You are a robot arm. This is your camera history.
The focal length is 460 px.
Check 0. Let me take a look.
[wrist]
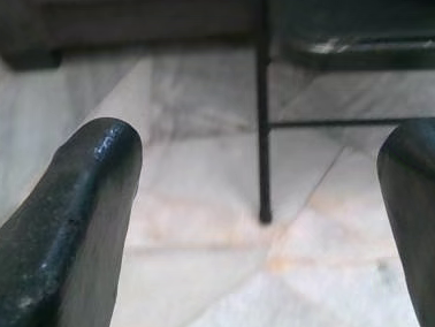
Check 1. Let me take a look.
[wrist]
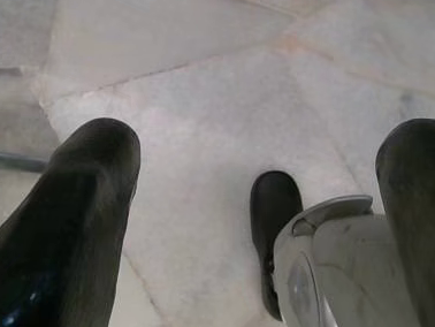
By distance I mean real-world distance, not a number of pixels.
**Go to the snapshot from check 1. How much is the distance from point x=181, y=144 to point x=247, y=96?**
10.9 cm

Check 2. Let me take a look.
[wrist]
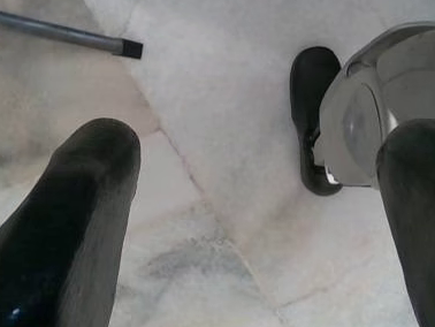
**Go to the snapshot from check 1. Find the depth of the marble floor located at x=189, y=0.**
Roughly 61.3 cm from the viewpoint.

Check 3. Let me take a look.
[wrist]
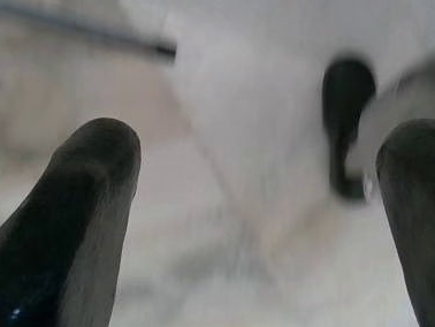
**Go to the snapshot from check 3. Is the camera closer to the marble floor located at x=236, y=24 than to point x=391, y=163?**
no

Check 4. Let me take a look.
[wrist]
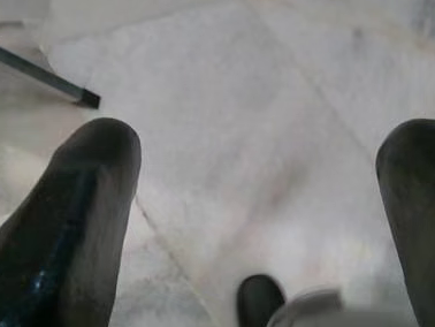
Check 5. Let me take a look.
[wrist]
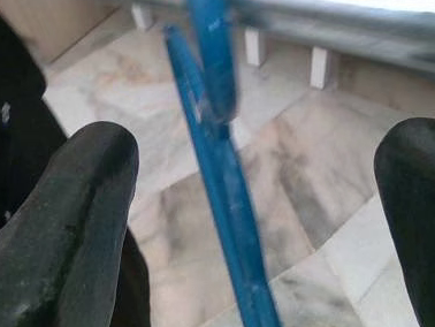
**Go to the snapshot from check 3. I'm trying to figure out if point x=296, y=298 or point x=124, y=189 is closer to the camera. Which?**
Point x=124, y=189 is the nearer one.

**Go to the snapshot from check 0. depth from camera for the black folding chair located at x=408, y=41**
I'd say 49.4 cm.

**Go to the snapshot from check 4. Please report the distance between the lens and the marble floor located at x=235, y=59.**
Depth: 69.0 cm.

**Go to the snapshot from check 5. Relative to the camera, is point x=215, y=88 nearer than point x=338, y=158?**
yes

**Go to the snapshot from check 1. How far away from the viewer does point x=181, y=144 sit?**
That's 61.3 cm.

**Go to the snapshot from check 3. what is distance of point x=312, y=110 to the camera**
Approximately 58.7 cm.

